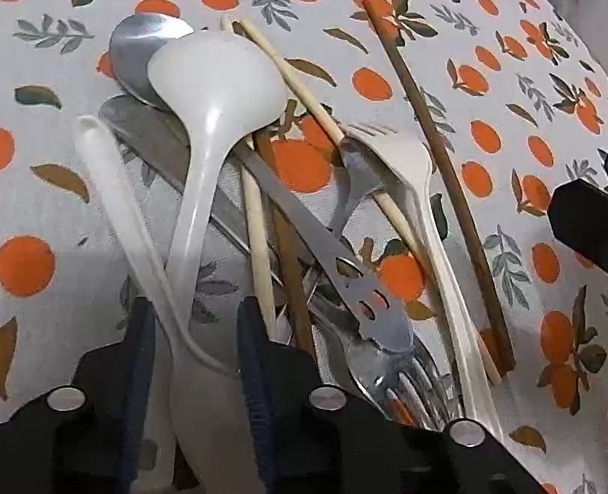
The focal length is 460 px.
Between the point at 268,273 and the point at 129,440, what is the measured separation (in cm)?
8.1

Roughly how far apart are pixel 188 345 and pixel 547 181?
0.21 metres

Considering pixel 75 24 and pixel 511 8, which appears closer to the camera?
pixel 75 24

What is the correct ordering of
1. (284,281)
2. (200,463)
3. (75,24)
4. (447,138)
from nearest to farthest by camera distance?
(200,463) < (284,281) < (75,24) < (447,138)

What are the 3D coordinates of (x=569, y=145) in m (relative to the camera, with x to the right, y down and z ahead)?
(0.176, -0.057, 0.258)

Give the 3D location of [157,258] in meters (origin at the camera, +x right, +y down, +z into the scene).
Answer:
(-0.047, 0.004, 0.143)

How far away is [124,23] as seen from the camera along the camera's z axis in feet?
0.53

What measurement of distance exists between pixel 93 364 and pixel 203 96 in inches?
3.94

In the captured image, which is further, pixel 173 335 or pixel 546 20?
pixel 546 20

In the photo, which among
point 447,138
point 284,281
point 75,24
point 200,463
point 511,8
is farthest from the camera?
point 511,8

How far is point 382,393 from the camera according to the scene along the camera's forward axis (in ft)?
0.46

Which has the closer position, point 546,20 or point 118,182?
point 118,182

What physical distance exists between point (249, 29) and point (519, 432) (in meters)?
0.21

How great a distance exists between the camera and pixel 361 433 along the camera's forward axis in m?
0.07

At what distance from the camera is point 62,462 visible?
61 mm

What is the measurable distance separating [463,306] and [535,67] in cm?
21.6

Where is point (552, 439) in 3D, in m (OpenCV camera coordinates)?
(0.112, 0.084, 0.168)

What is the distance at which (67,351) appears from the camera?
122mm

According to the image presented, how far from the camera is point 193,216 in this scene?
0.14 m

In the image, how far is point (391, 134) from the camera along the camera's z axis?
18.3cm

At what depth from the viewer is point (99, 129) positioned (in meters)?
0.15

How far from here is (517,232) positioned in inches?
8.09
